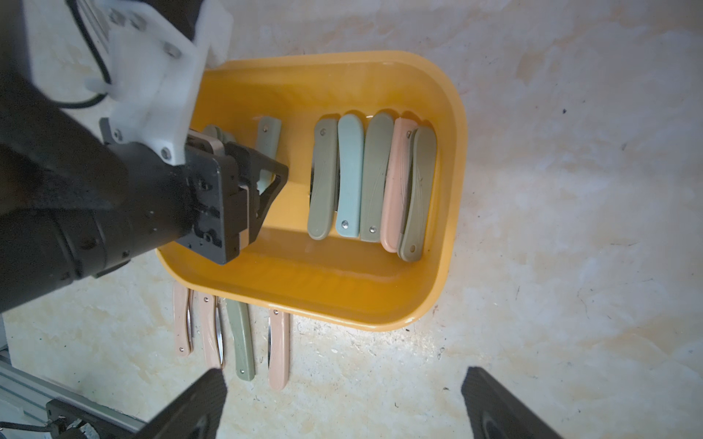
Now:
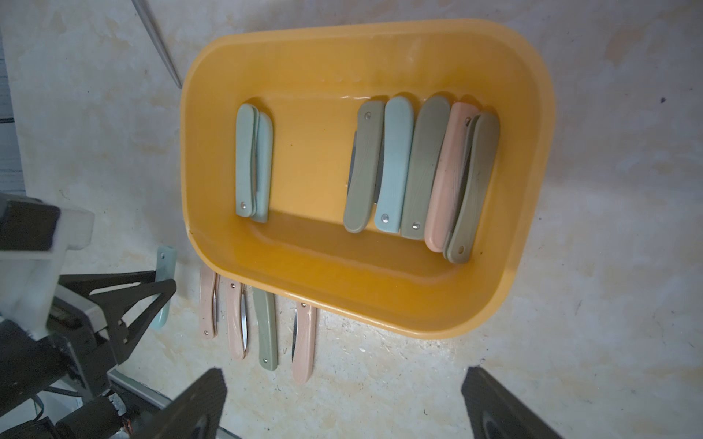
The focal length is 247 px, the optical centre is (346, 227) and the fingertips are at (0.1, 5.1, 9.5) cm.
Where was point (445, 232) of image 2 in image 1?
[397, 233]
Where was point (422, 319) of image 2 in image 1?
[383, 313]
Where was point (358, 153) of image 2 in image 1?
[317, 166]
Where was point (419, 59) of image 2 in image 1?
[364, 83]
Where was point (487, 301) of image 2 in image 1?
[430, 290]
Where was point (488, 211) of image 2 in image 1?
[432, 212]
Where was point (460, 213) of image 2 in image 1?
[408, 216]
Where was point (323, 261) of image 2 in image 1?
[292, 269]
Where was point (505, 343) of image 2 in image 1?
[460, 331]
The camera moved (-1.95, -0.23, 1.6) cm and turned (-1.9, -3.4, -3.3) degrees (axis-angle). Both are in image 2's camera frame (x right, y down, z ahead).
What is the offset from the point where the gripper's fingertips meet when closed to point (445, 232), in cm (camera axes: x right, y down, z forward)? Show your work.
In image 1: (397, 233)
Lens distortion: small
Corrected for the turn = (397, 233) rotated by (1.9, 3.4, 3.3) degrees = (412, 228)
Parallax in x = 412 - 445 = -33 px
Pixels from centre = 412 - 346 = 66 px
Depth = (focal length * move right - pixels from centre * move ahead) / parallax = (247 * (-1.95) - 66 * 1.6) / (-33) = (-481.65 - 105.6) / (-33) = -587.25 / (-33) = 17.8 cm
Right of the camera = (x - centre x) * depth / focal length = (445 - 346) * 17.8 / 247 = 7.1 cm
Down from the camera = (y - centre y) * depth / focal length = (232 - 227) * 17.8 / 247 = 0.4 cm
From the fingertips = (right, down, depth) - fingertips = (7.1, 0.4, 17.8) - (0.1, 5.1, 9.5) = (7.0, -4.7, 8.3) cm
If I closed now, would that point be between the fingertips? no
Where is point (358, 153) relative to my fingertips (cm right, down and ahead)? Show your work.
In image 1: (317, 166)
Lens distortion: small
Corrected for the turn = (317, 166) rotated by (1.9, 3.4, 3.3) degrees = (335, 156)
Parallax in x = 335 - 358 = -23 px
Pixels from centre = 335 - 346 = -11 px
Depth = (focal length * move right - pixels from centre * move ahead) / parallax = (247 * (-1.95) - (-11) * 1.6) / (-23) = (-481.65 - (-17.6)) / (-23) = -464.05 / (-23) = 20.2 cm
Right of the camera ~ 1.0 cm
Down from the camera ~ -5.7 cm
From the fingertips = (right, down, depth) - fingertips = (1.0, -5.7, 20.2) - (0.1, 5.1, 9.5) = (0.9, -10.8, 10.7) cm
If I closed now, would that point be between the fingertips? no
